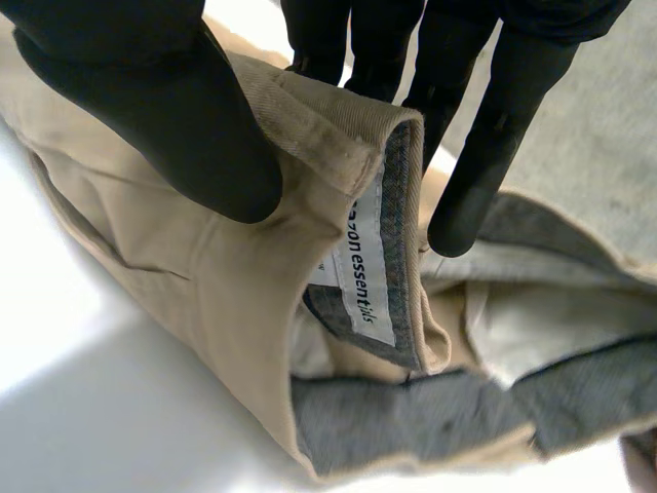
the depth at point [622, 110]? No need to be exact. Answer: About 580 millimetres
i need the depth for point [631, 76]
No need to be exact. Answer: About 563 millimetres
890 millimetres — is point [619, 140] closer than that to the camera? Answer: Yes
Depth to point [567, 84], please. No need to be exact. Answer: About 604 millimetres
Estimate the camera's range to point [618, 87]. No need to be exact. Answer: About 574 millimetres
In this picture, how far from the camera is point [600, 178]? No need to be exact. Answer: About 619 millimetres
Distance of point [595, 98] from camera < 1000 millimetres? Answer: Yes
